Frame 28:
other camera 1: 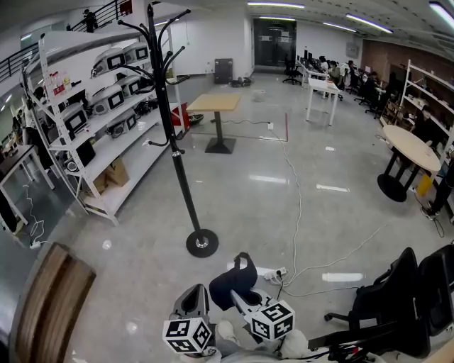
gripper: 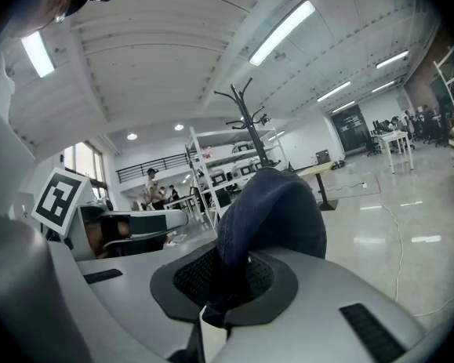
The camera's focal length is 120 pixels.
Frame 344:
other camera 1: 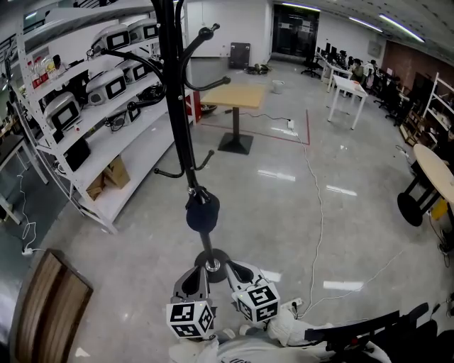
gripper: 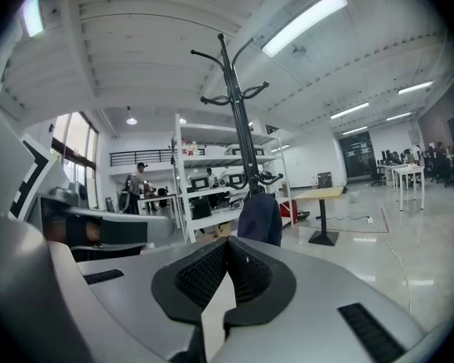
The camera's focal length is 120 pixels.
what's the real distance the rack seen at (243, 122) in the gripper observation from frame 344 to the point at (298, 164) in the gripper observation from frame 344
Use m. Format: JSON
{"estimate_m": 5.39}
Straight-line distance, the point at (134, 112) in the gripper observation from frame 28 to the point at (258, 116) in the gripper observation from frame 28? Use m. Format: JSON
{"estimate_m": 3.06}
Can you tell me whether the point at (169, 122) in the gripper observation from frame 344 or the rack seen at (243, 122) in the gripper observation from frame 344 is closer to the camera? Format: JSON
{"estimate": "rack seen at (243, 122) in the gripper observation from frame 344"}
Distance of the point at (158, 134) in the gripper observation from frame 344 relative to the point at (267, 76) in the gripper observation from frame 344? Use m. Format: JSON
{"estimate_m": 5.40}
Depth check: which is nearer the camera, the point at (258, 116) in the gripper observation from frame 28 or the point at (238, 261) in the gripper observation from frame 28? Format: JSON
{"estimate": "point at (238, 261) in the gripper observation from frame 28"}
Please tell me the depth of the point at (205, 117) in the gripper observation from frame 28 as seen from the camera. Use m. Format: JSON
{"estimate_m": 2.54}
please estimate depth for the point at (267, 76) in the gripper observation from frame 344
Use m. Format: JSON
{"estimate_m": 1.68}
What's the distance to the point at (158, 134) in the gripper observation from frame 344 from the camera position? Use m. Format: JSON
{"estimate_m": 5.12}
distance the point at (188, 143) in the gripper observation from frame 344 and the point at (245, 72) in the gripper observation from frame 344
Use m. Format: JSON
{"estimate_m": 1.62}
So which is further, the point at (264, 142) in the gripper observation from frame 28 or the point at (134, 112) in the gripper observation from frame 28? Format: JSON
{"estimate": "point at (264, 142) in the gripper observation from frame 28"}
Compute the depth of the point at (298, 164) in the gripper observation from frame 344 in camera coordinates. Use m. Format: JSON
{"estimate_m": 4.77}
